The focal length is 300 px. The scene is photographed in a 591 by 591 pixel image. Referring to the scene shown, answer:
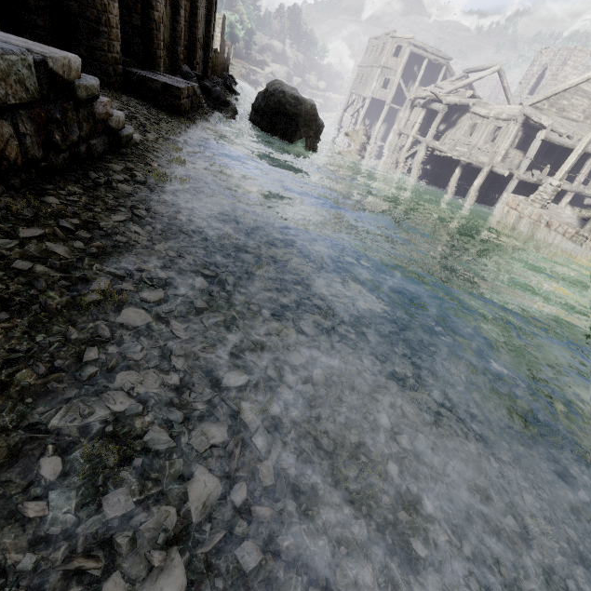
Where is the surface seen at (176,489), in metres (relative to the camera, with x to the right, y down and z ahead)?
(-0.76, 1.24, 1.91)

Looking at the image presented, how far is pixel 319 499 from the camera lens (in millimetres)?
2260

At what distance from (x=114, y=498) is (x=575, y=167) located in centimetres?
2989

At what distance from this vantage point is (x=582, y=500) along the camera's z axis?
3.38m

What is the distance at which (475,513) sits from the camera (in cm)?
276

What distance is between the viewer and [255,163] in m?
11.8

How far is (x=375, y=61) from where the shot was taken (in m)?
33.0

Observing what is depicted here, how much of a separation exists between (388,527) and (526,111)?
2371cm

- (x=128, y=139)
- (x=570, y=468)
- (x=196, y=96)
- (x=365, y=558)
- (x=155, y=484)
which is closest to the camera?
(x=155, y=484)

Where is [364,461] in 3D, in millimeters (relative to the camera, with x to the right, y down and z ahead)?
(627, 1507, 2712)

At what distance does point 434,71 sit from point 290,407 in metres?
43.5

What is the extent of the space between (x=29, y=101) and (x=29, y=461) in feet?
13.8

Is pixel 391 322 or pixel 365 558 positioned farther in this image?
pixel 391 322

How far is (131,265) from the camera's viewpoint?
11.5ft

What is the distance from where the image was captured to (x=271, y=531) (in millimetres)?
1952

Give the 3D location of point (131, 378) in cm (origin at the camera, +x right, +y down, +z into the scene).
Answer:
(-129, 65, 235)

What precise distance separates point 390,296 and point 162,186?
16.4 ft

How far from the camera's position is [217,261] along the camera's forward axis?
14.4 feet

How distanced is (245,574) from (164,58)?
69.1 feet

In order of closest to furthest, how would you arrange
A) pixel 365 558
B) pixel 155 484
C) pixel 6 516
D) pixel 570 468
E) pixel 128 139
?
pixel 6 516
pixel 155 484
pixel 365 558
pixel 570 468
pixel 128 139

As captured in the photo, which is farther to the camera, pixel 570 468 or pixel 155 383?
pixel 570 468

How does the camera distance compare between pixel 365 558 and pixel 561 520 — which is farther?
pixel 561 520

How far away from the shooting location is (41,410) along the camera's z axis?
192 cm
